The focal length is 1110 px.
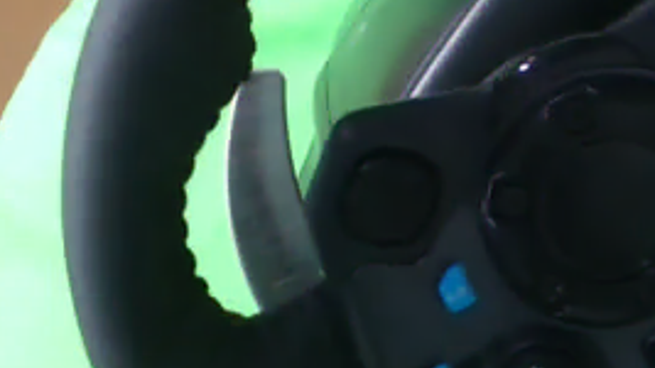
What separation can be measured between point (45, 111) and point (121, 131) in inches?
18.10

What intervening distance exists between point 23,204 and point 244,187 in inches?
16.34

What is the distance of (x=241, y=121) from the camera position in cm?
32.3

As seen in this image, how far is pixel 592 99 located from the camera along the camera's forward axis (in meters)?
0.285

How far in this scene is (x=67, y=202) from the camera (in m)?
0.273

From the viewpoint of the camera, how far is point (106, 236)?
0.271 metres

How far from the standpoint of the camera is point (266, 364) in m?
0.290

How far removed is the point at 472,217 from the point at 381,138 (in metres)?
0.033

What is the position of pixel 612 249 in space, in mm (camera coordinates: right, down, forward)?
(77, 18, 294)

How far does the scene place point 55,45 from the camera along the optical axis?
28.15 inches

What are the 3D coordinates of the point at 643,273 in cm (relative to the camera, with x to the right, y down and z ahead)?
(8.7, 2.5, 29.7)

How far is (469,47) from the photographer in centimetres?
33.9

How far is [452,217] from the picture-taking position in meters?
0.292

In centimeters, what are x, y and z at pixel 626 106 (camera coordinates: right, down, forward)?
(7.9, -2.0, 28.5)

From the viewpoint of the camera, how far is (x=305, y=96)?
0.579 meters
